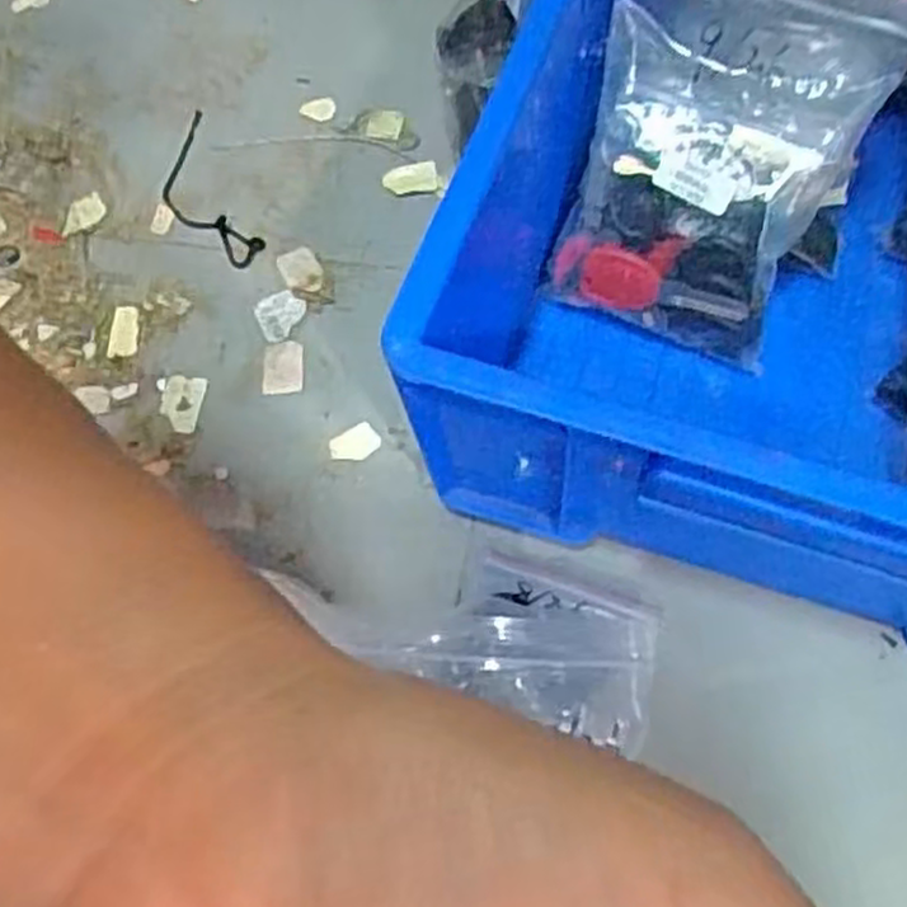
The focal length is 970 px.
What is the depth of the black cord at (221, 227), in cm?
52.9
